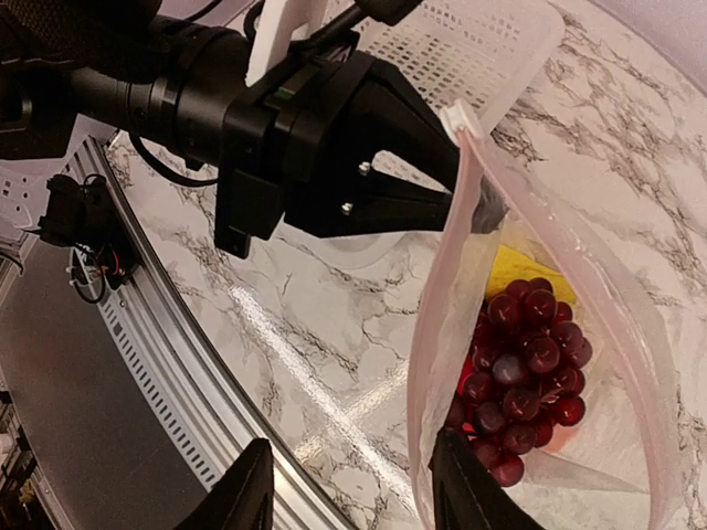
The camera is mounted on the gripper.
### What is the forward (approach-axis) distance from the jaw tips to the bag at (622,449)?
0.115 m

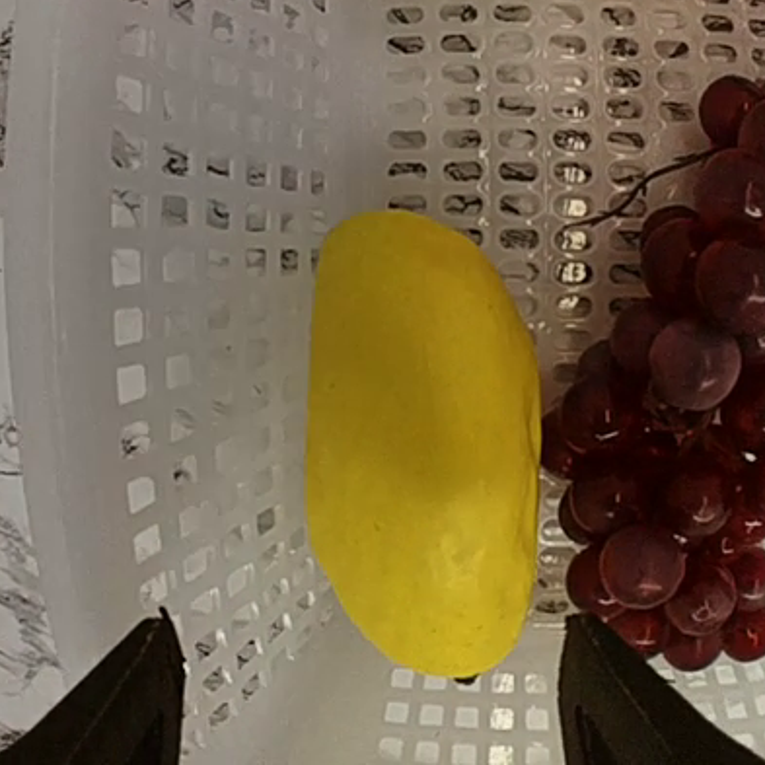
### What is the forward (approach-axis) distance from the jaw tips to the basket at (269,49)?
0.100 m

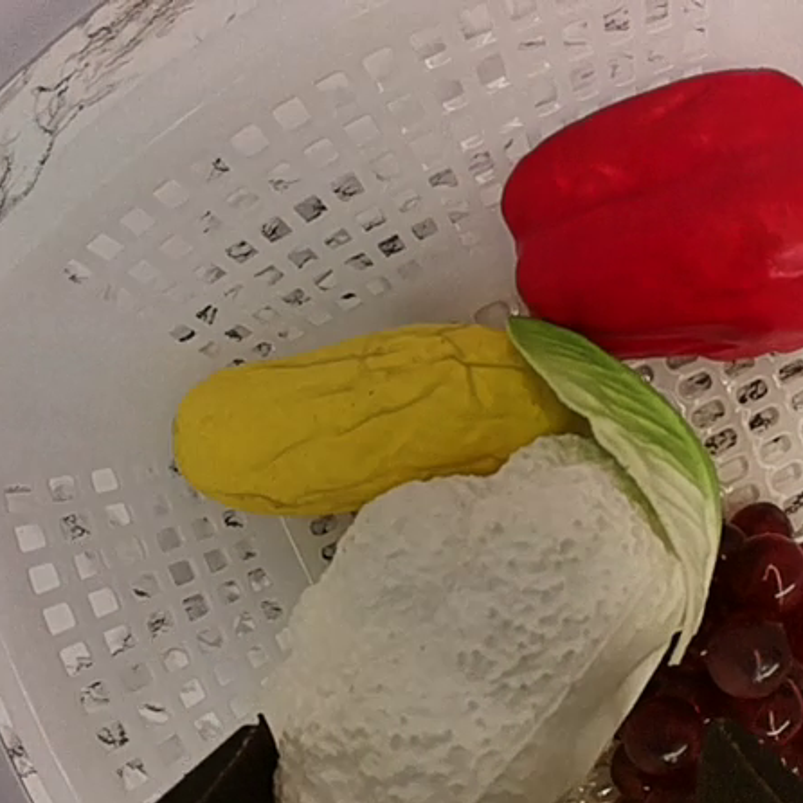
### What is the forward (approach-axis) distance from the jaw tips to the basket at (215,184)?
0.063 m

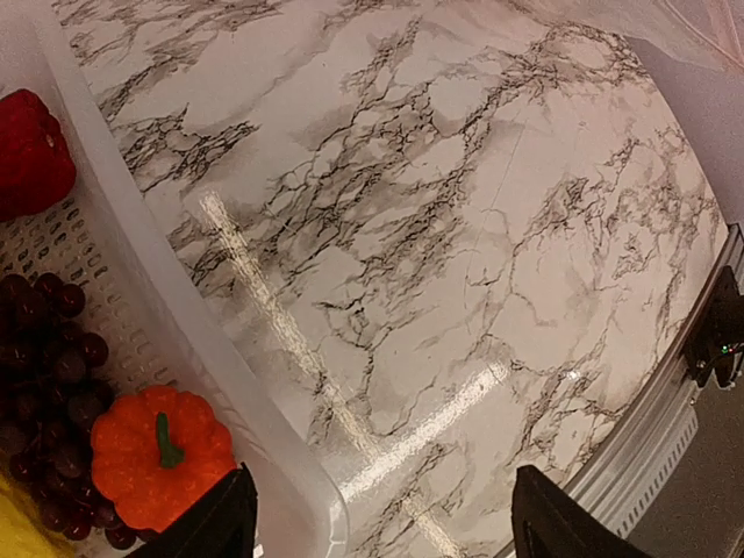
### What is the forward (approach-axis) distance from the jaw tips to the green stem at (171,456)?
0.043 m

